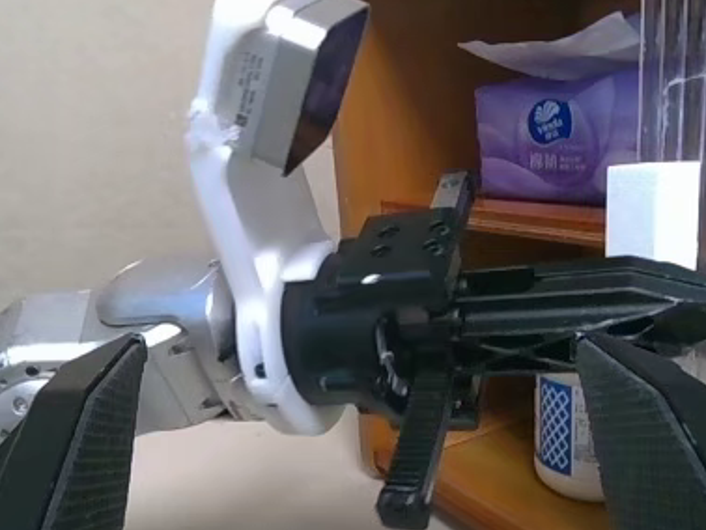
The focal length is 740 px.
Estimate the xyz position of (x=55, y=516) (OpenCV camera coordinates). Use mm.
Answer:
(-29, 24, 68)

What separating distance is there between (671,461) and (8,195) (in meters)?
0.921

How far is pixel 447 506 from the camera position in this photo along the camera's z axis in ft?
1.265

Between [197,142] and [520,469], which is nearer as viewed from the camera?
[197,142]

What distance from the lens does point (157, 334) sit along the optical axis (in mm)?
216

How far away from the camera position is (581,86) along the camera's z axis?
1.072 feet

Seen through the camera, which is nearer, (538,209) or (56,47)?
(538,209)

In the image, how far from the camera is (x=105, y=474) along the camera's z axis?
8.5 cm

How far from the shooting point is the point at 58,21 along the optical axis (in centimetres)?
88.2

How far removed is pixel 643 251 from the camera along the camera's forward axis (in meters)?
0.233

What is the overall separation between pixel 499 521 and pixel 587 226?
0.154 meters

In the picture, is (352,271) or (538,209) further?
(538,209)

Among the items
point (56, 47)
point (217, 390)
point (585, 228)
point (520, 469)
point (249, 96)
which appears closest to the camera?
point (249, 96)

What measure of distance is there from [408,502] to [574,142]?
0.216 m

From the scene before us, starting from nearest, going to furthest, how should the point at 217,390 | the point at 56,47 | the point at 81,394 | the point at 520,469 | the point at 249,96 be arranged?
the point at 81,394 → the point at 249,96 → the point at 217,390 → the point at 520,469 → the point at 56,47

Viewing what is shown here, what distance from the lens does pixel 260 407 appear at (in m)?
0.220

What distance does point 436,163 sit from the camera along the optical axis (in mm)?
413

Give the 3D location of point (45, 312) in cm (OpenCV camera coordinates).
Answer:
(-10.5, 1.6, 24.3)

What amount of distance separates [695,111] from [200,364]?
6.66 inches

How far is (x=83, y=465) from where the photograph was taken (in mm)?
77

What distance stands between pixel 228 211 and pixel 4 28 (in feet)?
2.656

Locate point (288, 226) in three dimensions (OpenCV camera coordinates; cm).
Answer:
(-1.9, -1.1, 21.0)

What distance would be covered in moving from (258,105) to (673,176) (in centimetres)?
13.2
